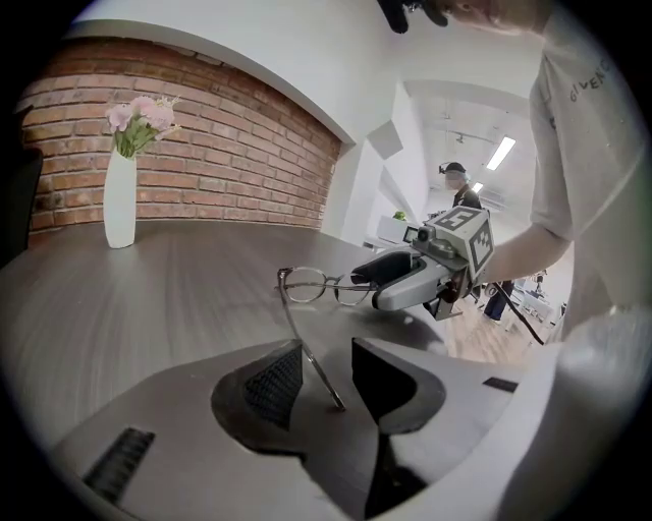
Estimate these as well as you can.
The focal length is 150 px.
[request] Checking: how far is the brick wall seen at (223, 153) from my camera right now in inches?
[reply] Approximately 19.8 inches
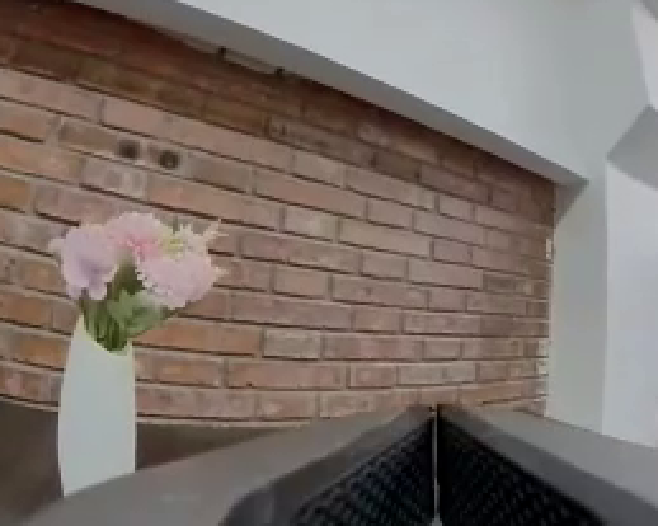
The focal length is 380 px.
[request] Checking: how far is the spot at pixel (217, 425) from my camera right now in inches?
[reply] Approximately 27.6 inches
